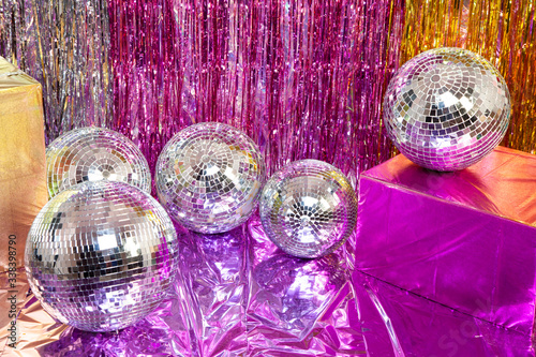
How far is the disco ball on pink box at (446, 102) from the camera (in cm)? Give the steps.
Opposite edges: (382, 109), (510, 109)
Real size ≈ 30.8 cm
Size in pixels = 510 − 382 = 128 px
Focal length ≈ 560 px
Depth = focal length × real size ÷ size in pixels = 560 × 30.8 ÷ 128 = 134.8 cm
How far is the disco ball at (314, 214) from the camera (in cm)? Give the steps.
Opposite edges: (308, 158), (308, 258)
Real size ≈ 26.2 cm
Size in pixels = 258 − 158 = 100 px
Depth = focal length × real size ÷ size in pixels = 560 × 26.2 ÷ 100 = 146.7 cm
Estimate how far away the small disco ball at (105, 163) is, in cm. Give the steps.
Opposite edges: (46, 166), (147, 161)
Real size ≈ 28.0 cm
Size in pixels = √((147 − 46)² + (166 − 161)²) = 101 px
Depth = focal length × real size ÷ size in pixels = 560 × 28.0 ÷ 101 = 155.2 cm
